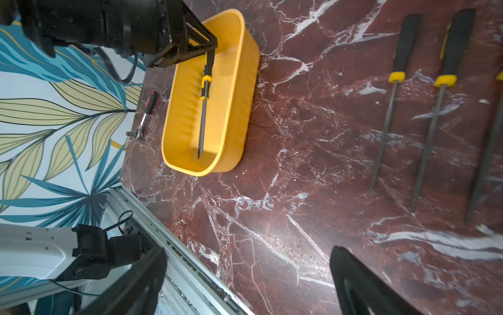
Lateral offset, tool tip to the yellow storage box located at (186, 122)? In millimetres, please. Number only. Use signs: + is left.
Answer: 130
Along the gripper's axis, how far is the yellow storage box ahead of the jaws? In millimetres, please. Number only.
Answer: 291
